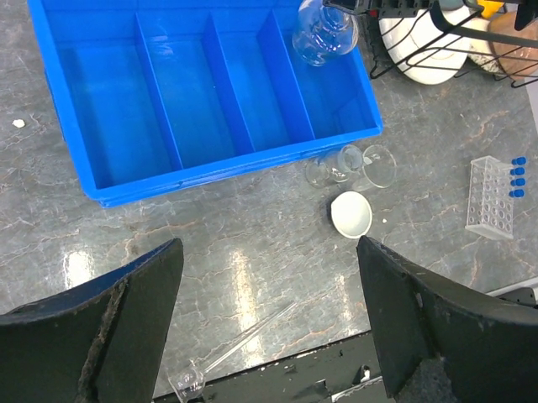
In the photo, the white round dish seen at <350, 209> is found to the right of the gripper.
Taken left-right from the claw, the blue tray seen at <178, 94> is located 11.5 cm to the left.
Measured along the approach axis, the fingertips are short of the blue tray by 28.1 cm.
